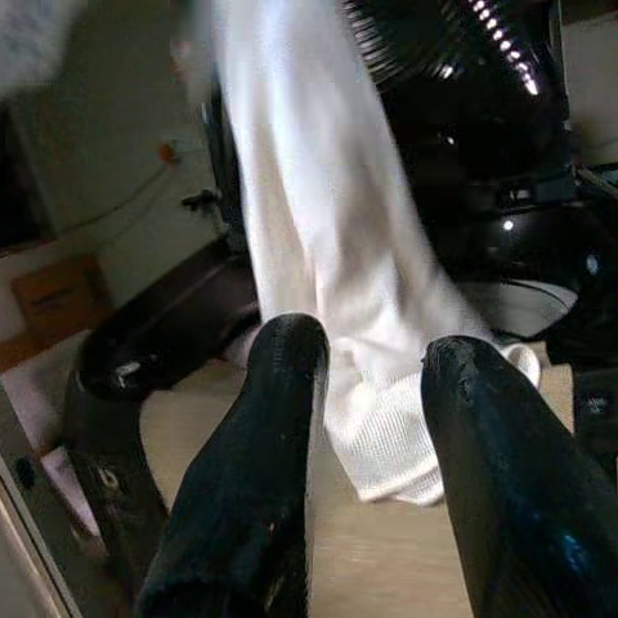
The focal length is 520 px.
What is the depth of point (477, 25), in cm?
63.6
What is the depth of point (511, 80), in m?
0.638
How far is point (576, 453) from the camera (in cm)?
6.5
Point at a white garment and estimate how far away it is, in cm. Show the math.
Position in the image: (335, 258)
Edge pixels: (258, 288), (413, 202)
Apparent span = √((413 - 258)² + (288 - 202)²) = 177 px
Real span ≈ 12.9 cm
Depth = focal length · real span / apparent span = 520 · 12.9 / 177 = 37.9 cm
